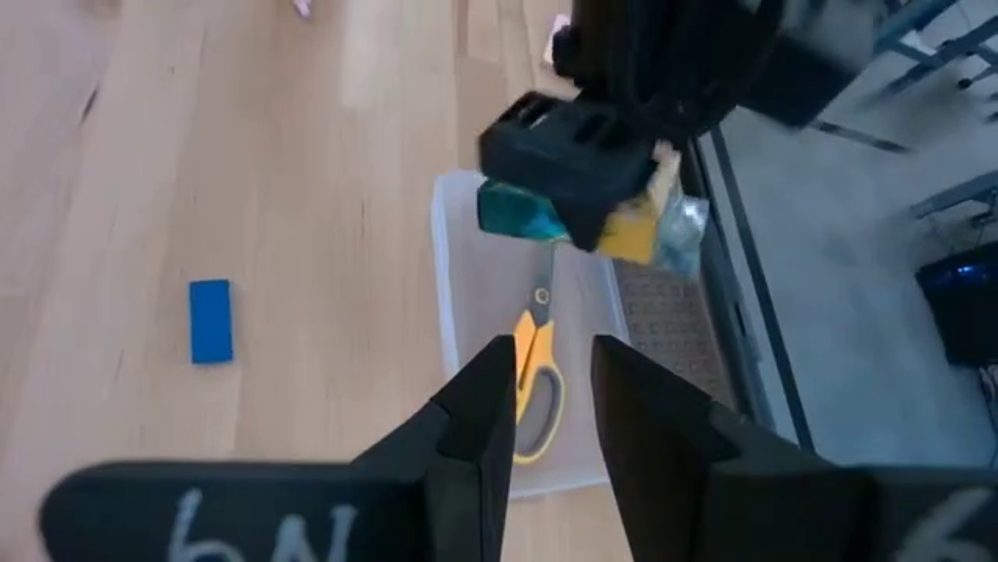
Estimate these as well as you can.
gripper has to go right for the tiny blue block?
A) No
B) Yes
A
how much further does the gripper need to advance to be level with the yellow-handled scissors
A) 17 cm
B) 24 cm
B
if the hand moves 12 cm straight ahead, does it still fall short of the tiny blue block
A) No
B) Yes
B
